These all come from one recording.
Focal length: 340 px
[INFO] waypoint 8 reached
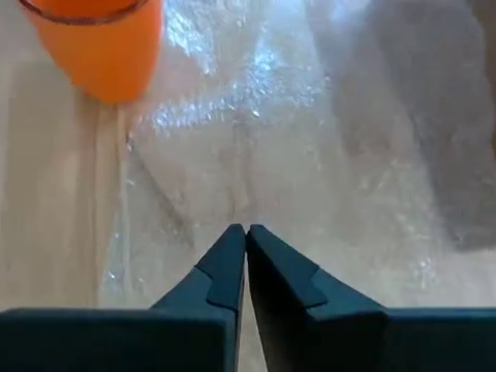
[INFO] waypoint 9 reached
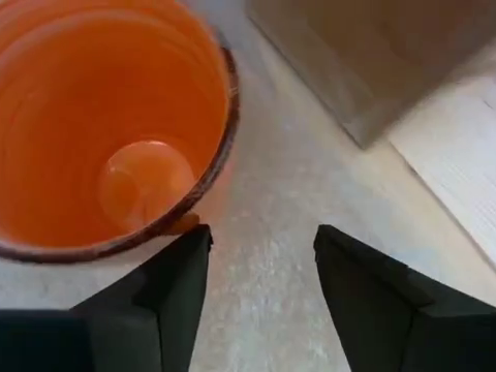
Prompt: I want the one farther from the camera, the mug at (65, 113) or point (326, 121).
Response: Comparing point (326, 121) and the mug at (65, 113), the more distant object is point (326, 121).

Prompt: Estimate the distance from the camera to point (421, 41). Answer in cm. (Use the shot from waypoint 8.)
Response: The distance from the camera to point (421, 41) comes out to 34.0 centimeters.

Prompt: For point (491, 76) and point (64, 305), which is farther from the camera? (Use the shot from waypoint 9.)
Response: Measured from the camera, the farther of point (491, 76) and point (64, 305) is point (491, 76).

